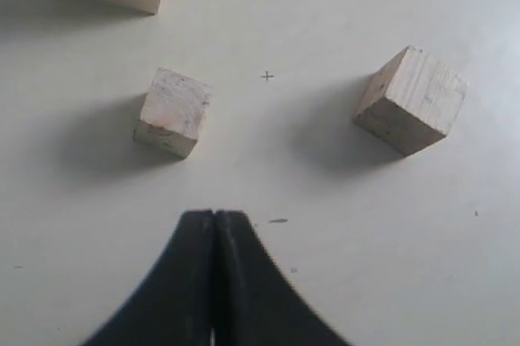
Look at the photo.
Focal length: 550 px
What's the grasp width for the small cube near <412, 101>? No need to be exact.
=> 7 cm
What distance is the small cube near <412, 101> from the camera at? No need to be exact.
=> 37 cm
